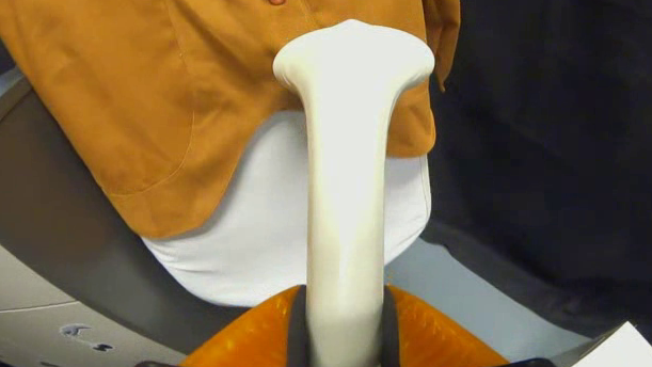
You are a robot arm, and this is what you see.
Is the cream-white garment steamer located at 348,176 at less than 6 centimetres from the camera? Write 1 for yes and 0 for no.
0

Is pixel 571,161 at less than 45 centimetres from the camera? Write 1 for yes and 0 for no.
0

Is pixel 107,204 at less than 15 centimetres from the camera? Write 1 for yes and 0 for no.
0

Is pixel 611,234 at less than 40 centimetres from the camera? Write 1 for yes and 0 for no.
0

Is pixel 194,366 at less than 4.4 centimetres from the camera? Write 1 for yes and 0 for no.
0

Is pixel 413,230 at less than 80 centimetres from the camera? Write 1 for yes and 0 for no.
1

